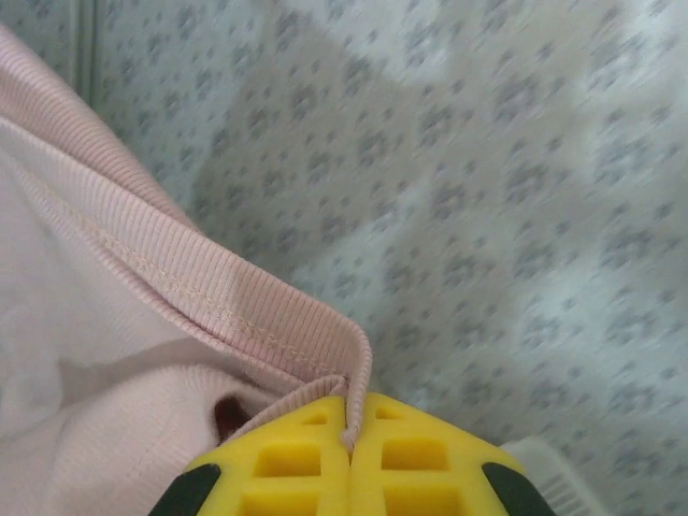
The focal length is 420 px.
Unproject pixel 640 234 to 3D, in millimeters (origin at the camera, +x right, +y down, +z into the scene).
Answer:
(285, -23, 403)

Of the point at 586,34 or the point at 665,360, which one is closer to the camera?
the point at 586,34

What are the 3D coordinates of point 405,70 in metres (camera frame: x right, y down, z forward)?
(0.068, -0.211, 0.468)

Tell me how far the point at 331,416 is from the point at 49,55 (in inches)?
34.09

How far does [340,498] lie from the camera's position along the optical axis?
0.057 meters

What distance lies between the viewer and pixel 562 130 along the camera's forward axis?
40.9 cm

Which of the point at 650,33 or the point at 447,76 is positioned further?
the point at 447,76

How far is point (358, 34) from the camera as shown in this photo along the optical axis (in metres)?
0.483

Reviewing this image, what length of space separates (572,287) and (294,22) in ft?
1.492

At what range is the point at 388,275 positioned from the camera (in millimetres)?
569

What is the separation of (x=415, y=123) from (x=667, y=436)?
0.441 m

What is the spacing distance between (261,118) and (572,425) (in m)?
0.567

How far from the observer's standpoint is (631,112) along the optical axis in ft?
1.233

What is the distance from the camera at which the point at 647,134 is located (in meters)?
0.375

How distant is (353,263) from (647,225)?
342mm

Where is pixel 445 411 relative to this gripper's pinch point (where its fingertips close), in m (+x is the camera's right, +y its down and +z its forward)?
(0.141, 0.181, 0.500)

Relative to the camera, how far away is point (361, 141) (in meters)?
0.524

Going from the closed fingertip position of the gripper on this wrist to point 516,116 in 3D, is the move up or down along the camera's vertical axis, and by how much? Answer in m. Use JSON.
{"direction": "up", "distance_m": 0.180}

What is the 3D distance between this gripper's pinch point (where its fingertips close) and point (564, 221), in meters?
0.416

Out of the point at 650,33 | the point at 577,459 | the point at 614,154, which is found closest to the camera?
the point at 650,33

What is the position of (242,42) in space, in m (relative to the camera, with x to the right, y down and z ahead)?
(-0.141, -0.295, 0.569)

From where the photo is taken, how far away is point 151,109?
0.709 meters

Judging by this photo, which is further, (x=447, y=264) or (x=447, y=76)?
(x=447, y=264)

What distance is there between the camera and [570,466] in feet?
1.690

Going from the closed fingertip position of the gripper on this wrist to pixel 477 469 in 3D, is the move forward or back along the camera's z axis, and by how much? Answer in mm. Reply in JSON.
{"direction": "back", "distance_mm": 32}

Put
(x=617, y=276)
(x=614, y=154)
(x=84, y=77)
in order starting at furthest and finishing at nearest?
(x=84, y=77)
(x=617, y=276)
(x=614, y=154)

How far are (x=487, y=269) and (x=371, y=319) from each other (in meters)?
0.189
